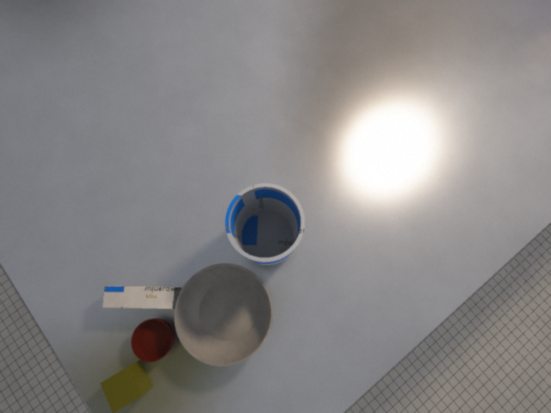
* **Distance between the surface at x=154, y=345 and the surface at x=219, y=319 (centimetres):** 8.2
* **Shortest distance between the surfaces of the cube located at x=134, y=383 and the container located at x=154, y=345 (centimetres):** 0.6
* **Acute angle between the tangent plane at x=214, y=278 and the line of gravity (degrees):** 48
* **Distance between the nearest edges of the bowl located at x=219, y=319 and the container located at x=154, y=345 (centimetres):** 1.3
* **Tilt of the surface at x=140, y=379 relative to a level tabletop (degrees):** 89
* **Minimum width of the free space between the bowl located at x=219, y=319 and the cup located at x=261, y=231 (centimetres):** 1.0
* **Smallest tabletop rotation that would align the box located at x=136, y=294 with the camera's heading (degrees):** 89
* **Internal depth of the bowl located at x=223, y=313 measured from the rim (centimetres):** 3.1
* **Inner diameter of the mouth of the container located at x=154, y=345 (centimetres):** 4.6
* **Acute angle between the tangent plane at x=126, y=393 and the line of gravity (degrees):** 90
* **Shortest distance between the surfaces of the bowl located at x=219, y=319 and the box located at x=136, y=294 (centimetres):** 0.3
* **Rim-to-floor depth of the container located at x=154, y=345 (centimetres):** 1.5
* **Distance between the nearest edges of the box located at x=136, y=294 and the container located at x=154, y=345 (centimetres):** 1.2
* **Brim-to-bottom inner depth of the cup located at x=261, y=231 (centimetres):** 10.4
